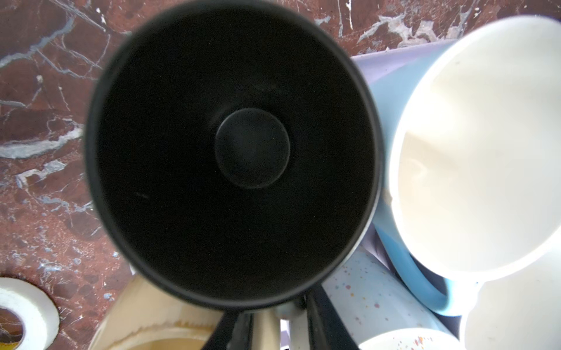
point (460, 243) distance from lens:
8.5 centimetres
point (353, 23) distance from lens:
15.4 centimetres
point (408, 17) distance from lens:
15.8 centimetres
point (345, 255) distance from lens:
6.9 centimetres
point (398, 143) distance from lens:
6.1 centimetres
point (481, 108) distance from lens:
9.2 centimetres
